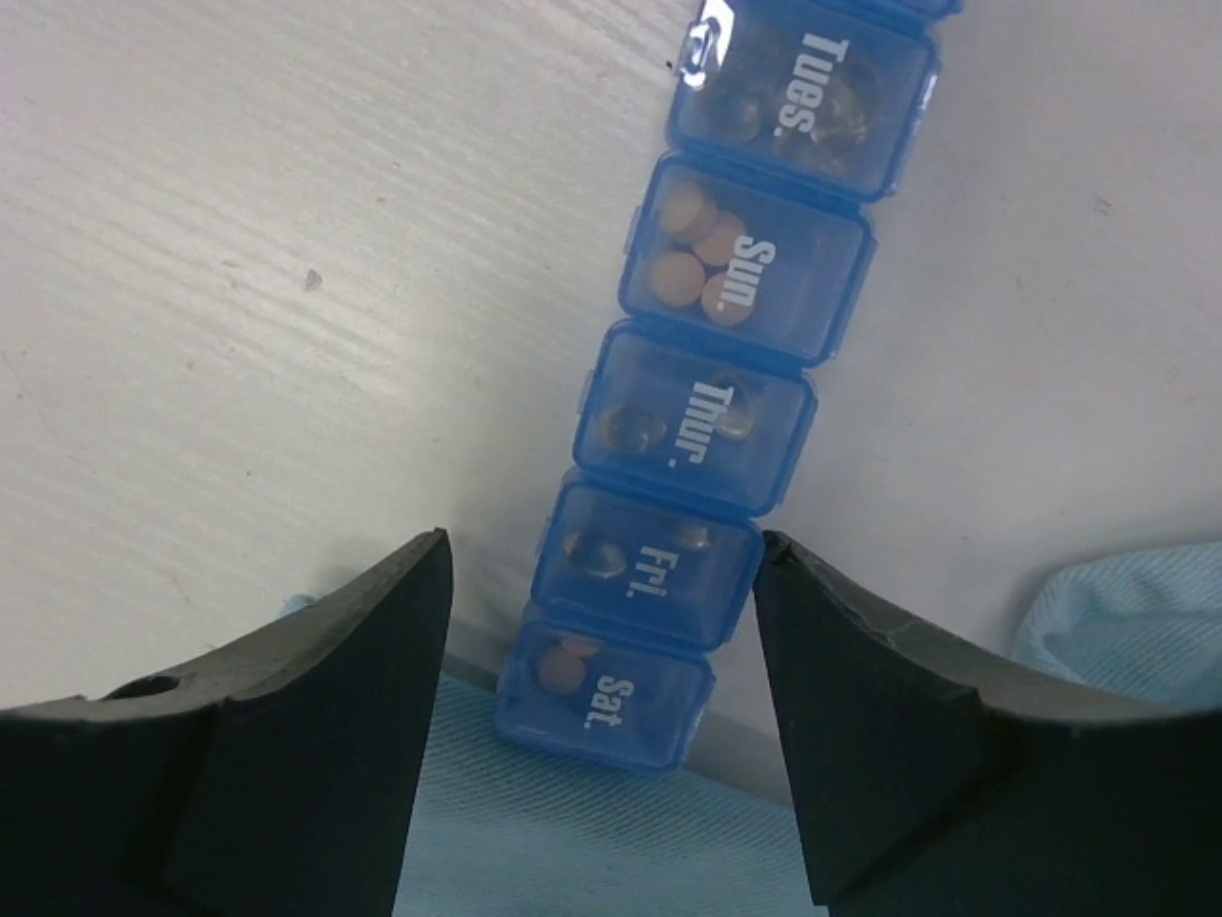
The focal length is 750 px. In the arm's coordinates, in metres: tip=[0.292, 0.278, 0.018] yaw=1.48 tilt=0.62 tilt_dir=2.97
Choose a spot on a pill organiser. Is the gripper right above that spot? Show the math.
Pill organiser: at (745, 258)
Going straight down, the gripper lands at: (601, 545)
Gap right in the image ≈ 0.024 m
Gap up in the image ≈ 0.055 m
Image right, in the arm's axes = (cos(yaw), sin(yaw)) = (cos(1.48), sin(1.48)) = (0.091, 0.996)
Image up, in the arm's axes = (-sin(yaw), cos(yaw)) = (-0.996, 0.091)
Move = gap right × image right + gap up × image up = 0.024 × (0.091, 0.996) + 0.055 × (-0.996, 0.091) = (-0.053, 0.029) m
New position = tip + move = (0.292, 0.278) + (-0.053, 0.029) = (0.239, 0.307) m
Distance to move = √((-0.053)² + 0.029²) = 0.060 m
Lined up (within 0.02 m)? 0.060 ≥ 0.02, so no
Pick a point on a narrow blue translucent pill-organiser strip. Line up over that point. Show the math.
Narrow blue translucent pill-organiser strip: at (804, 94)
Going straight down, the gripper lands at: (601, 545)
Gap right in the image ≈ 0.032 m
Gap up in the image ≈ 0.080 m
Image right, in the arm's axes = (cos(yaw), sin(yaw)) = (cos(1.48), sin(1.48)) = (0.091, 0.996)
Image up, in the arm's axes = (-sin(yaw), cos(yaw)) = (-0.996, 0.091)
Move = gap right × image right + gap up × image up = 0.032 × (0.091, 0.996) + 0.080 × (-0.996, 0.091) = (-0.077, 0.039) m
New position = tip + move = (0.292, 0.278) + (-0.077, 0.039) = (0.215, 0.317) m
Distance to move = √((-0.077)² + 0.039²) = 0.086 m
Lined up before moving (within 0.02 m)? 0.086 ≥ 0.02, so no
